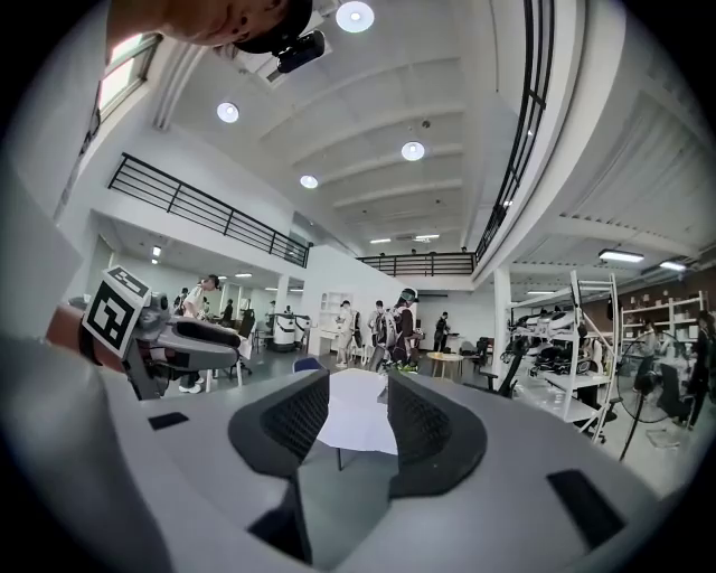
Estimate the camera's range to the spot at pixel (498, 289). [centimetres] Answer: 272.1
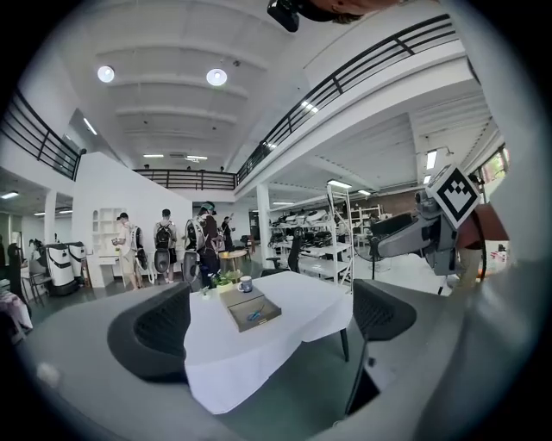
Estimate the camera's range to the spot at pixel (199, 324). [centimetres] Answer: 48.4
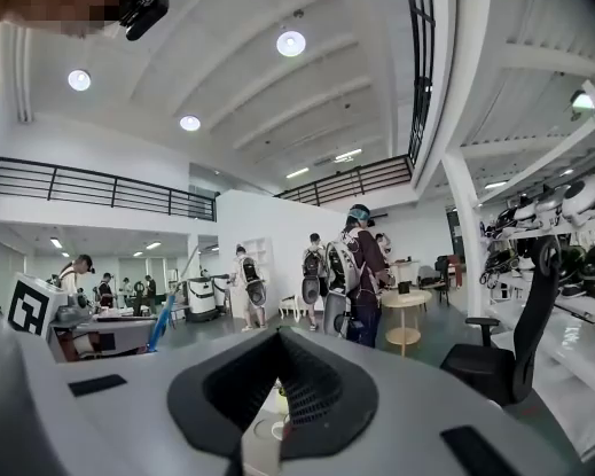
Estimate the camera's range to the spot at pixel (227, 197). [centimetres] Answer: 499.0
